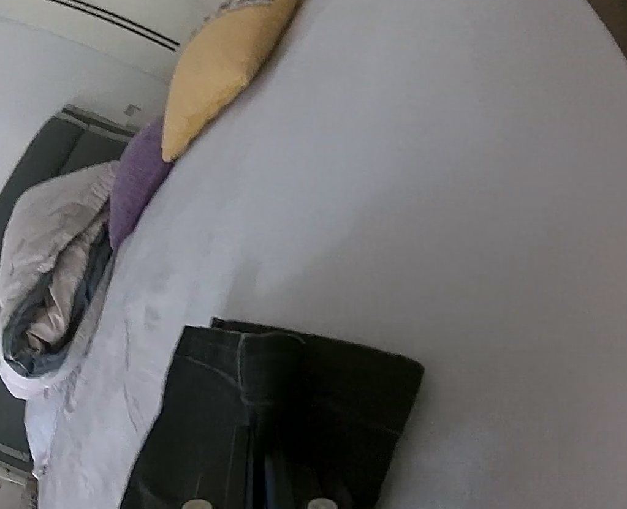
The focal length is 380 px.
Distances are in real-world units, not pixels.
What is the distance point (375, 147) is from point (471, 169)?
0.082 m

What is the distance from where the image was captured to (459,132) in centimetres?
17.7

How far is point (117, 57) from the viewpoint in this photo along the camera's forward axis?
1.992m

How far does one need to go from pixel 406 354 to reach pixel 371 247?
0.211 ft

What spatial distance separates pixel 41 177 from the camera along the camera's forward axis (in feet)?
5.566

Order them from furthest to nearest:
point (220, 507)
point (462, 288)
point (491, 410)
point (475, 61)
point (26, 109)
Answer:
1. point (26, 109)
2. point (475, 61)
3. point (462, 288)
4. point (491, 410)
5. point (220, 507)

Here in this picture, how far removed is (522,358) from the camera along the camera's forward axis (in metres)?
0.100

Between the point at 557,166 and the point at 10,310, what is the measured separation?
3.860 ft

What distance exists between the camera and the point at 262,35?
1.656ft

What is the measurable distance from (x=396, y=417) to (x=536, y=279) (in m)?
0.067

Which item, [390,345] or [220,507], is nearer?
[220,507]

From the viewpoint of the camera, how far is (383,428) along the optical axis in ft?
0.372

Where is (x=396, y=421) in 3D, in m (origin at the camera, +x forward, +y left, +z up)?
(0.114, -0.029, -0.054)

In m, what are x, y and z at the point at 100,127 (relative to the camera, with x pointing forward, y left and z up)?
(1.929, 1.238, 0.847)

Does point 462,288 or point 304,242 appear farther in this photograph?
point 304,242

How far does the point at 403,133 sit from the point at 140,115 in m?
2.340

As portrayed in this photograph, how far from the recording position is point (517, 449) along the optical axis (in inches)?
3.34

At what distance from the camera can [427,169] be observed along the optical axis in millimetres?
182

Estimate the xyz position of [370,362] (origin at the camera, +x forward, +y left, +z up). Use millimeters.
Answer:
(127, -21, -37)

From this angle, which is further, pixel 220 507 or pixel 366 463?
pixel 366 463

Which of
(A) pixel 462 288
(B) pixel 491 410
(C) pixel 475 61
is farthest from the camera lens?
(C) pixel 475 61

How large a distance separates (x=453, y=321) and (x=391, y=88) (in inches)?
7.42

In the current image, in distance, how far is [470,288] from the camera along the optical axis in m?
0.130
